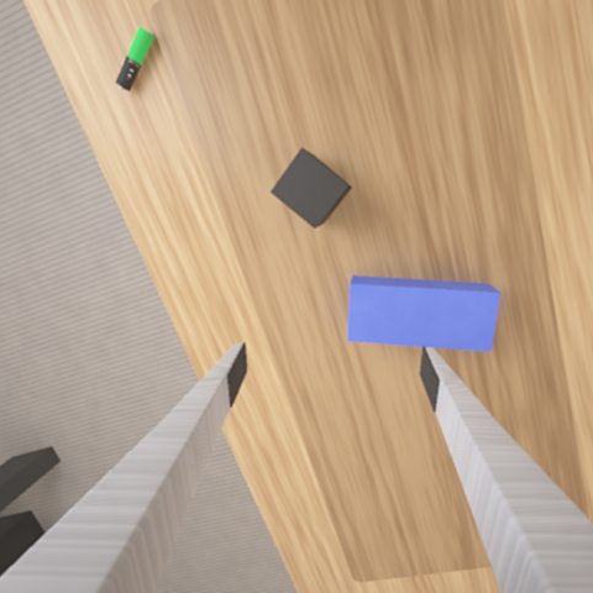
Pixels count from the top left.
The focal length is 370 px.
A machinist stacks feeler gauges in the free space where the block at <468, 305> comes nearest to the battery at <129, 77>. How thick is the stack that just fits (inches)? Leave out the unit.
8.7
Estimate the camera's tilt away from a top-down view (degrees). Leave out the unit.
20
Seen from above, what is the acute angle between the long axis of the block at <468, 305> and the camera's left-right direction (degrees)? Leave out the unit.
0
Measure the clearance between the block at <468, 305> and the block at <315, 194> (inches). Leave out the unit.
1.9
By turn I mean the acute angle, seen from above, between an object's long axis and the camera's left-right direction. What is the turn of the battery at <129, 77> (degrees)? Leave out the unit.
57
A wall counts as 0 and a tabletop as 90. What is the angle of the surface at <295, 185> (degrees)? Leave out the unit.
90
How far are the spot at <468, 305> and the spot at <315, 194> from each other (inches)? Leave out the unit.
5.4
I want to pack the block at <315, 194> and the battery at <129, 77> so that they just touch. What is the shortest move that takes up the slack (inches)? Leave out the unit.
5.5
